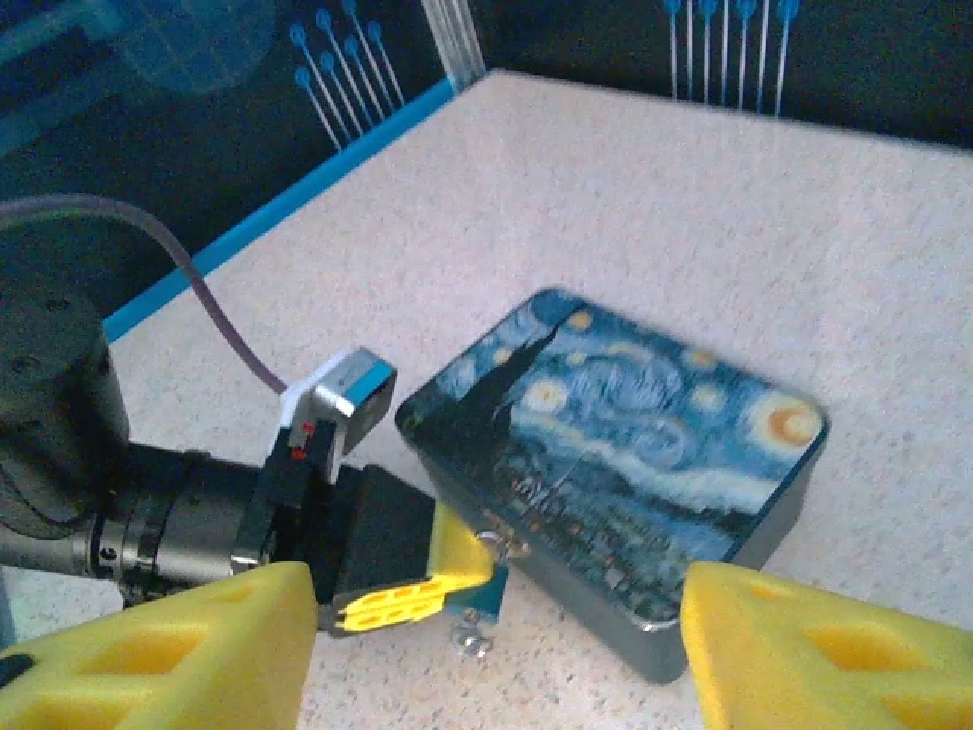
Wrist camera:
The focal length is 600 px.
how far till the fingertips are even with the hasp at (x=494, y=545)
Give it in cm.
14.3 centimeters
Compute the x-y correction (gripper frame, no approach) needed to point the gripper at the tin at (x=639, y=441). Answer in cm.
right: 6.7 centimeters / down: 7.7 centimeters
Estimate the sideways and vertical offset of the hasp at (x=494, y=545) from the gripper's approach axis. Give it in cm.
right: 0.1 centimeters / down: 12.1 centimeters
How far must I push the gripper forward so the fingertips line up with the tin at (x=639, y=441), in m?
0.162 meters
